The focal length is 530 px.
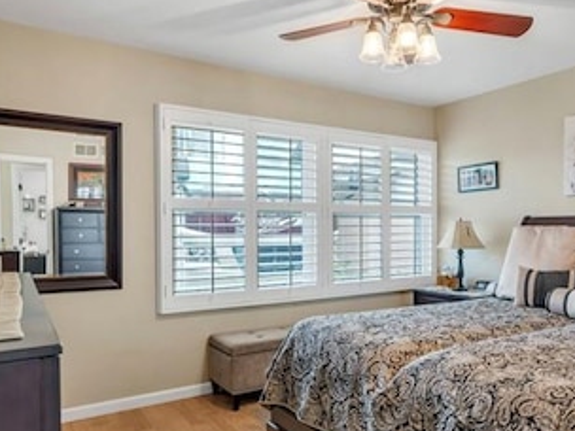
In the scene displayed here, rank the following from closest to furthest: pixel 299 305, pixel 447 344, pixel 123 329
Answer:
pixel 447 344, pixel 123 329, pixel 299 305

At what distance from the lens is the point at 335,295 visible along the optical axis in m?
4.31

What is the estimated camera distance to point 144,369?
11.8ft

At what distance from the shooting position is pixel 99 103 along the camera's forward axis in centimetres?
349

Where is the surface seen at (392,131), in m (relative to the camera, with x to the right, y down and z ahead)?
(0.97, -0.76, 4.70)

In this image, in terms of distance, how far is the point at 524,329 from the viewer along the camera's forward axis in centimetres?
246

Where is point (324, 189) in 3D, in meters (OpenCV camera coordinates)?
(0.32, -0.21, 4.28)

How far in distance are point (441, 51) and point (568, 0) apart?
93cm

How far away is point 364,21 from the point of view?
7.58 feet

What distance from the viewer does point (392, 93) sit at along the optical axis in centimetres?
449

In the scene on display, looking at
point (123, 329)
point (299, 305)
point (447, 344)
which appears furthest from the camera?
point (299, 305)

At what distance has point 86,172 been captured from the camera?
343cm

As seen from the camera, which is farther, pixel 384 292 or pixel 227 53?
pixel 384 292

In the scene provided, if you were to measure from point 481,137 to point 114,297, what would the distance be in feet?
10.4

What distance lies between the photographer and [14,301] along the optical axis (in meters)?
1.58

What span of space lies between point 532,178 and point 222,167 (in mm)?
2368

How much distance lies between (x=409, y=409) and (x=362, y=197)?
277cm

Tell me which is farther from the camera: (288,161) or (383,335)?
(288,161)

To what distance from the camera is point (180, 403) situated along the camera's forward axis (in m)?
3.61

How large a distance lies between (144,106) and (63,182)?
2.31ft

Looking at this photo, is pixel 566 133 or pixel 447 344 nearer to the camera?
pixel 447 344

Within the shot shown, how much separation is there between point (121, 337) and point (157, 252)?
587 millimetres

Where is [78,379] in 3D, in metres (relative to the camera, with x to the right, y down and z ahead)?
(-1.26, 1.01, 3.40)
